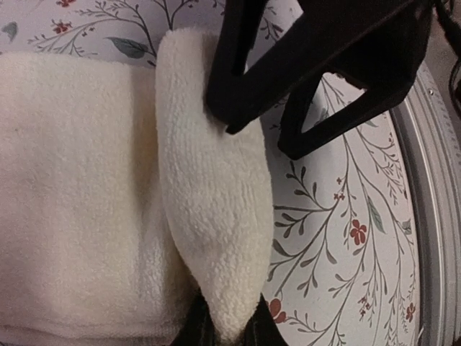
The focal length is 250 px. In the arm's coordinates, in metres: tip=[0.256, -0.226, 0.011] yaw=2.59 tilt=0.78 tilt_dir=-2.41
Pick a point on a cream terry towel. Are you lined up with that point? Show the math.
Cream terry towel: at (122, 203)
Going straight down, the gripper lands at: (229, 293)
Error right in the picture ~ -0.044 m
Error up in the picture ~ 0.036 m
Picture right, in the arm's axes = (cos(yaw), sin(yaw)) = (cos(2.59), sin(2.59)) = (-0.852, 0.524)
Picture up, in the arm's axes = (-sin(yaw), cos(yaw)) = (-0.524, -0.852)
Move = error right * picture right + error up * picture up = -0.044 * (-0.852, 0.524) + 0.036 * (-0.524, -0.852) = (0.019, -0.054) m
Goal = tip + move = (0.256, -0.226) + (0.019, -0.054) = (0.275, -0.280) m
Length of the move = sqrt(0.019**2 + (-0.054)**2) = 0.057 m
Lined up (within 0.02 m)? 0.057 >= 0.02, so no
